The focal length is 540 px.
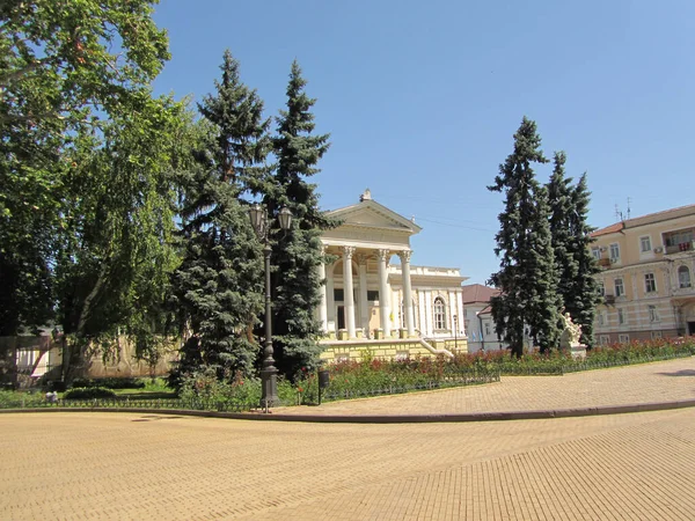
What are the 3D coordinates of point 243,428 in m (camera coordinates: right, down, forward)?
(-2.46, 4.00, 12.76)

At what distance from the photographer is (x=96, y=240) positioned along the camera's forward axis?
27.2 meters

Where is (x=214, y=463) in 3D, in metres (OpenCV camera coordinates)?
(-2.09, 3.20, 8.46)

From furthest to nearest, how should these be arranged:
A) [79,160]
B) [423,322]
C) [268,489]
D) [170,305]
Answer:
[423,322] → [79,160] → [170,305] → [268,489]

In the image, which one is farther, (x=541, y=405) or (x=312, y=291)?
(x=312, y=291)

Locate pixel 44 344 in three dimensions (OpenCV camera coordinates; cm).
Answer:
(-1606, 445, 2848)

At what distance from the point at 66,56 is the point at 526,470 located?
19.2m

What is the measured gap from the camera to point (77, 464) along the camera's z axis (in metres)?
9.00

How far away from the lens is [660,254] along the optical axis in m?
53.8

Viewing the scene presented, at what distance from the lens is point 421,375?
61.2ft

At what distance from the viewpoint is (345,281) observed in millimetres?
44219

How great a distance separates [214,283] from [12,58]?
1046cm

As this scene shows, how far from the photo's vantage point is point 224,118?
74.2 ft

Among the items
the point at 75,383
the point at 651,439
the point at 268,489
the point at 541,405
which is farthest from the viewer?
the point at 75,383

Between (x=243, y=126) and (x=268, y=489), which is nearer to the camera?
(x=268, y=489)

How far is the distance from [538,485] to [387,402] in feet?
31.0

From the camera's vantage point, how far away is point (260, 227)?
1571cm

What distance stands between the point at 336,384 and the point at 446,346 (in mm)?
32365

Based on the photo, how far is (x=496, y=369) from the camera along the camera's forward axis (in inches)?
856

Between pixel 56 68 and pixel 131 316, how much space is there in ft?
44.1

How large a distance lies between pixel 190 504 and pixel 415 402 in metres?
9.90

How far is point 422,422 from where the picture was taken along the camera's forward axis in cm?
1232

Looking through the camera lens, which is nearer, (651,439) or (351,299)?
(651,439)
